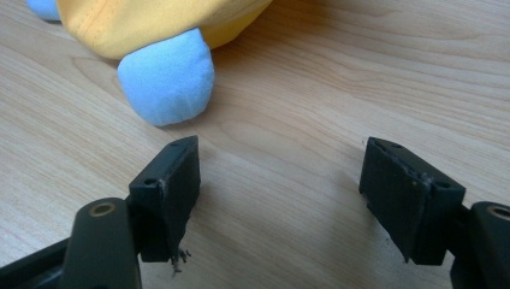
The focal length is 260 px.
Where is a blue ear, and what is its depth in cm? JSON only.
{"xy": [167, 70], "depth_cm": 9.9}
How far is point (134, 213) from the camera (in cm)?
6.4
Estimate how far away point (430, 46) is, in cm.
15.4
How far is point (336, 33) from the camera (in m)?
0.160
